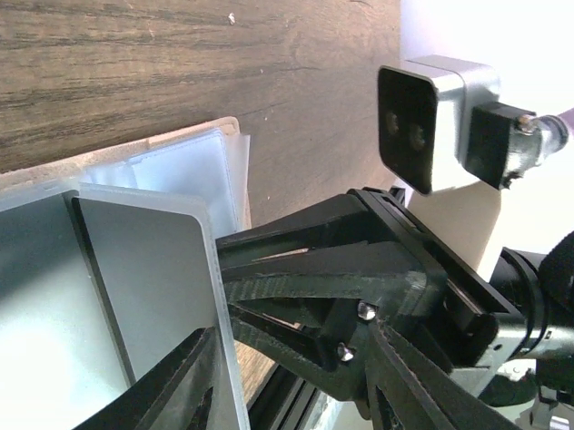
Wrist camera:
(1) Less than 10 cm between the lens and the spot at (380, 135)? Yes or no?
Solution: no
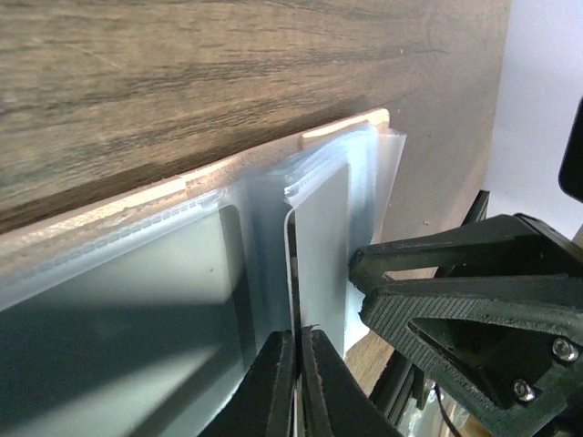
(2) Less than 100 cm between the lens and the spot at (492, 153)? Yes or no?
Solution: yes
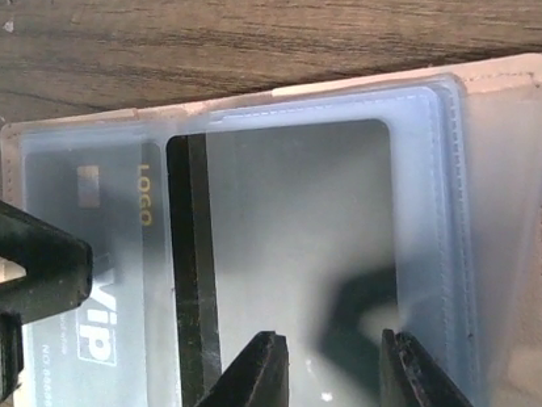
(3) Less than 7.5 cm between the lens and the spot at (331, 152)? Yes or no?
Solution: no
